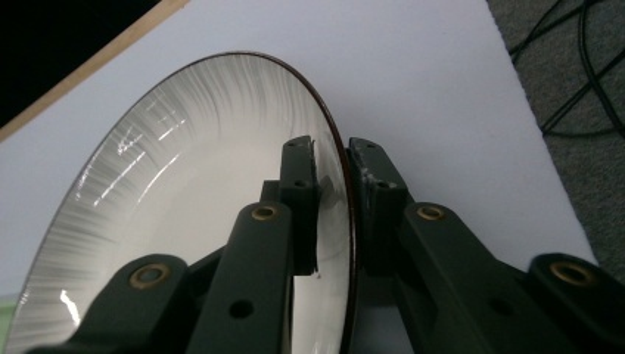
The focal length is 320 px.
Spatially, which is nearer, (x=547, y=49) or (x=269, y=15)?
(x=269, y=15)

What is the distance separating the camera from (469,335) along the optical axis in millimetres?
47

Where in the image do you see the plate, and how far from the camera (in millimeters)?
(183, 192), 159 millimeters

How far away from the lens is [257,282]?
0.177ft

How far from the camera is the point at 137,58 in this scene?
0.286m

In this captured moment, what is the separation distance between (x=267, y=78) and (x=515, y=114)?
80 mm

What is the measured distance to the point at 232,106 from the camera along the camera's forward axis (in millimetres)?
142

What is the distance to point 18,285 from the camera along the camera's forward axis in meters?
0.237

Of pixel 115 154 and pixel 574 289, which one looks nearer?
pixel 574 289

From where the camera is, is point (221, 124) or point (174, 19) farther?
point (174, 19)

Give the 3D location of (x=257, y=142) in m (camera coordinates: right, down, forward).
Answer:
(-0.022, -0.014, 0.131)

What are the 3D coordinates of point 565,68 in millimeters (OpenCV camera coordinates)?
(585, -250, 734)

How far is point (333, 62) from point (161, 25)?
0.708ft

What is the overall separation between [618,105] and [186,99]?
85.7 centimetres

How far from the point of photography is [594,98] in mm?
679

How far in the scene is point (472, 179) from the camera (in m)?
0.094

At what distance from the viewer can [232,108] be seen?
0.469 ft

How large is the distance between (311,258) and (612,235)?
0.757m
